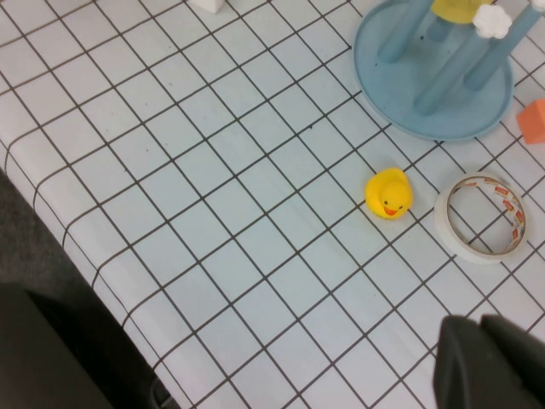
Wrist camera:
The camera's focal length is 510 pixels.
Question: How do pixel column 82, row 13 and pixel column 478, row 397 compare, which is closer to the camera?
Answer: pixel column 478, row 397

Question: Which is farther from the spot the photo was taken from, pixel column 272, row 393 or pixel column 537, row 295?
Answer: pixel column 537, row 295

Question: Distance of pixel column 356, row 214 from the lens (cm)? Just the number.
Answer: 50

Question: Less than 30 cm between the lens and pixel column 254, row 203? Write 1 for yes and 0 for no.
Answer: 0

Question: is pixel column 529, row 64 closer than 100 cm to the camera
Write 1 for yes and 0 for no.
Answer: 1

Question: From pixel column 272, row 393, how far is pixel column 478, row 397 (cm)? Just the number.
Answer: 38

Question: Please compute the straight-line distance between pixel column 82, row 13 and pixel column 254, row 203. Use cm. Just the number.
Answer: 26

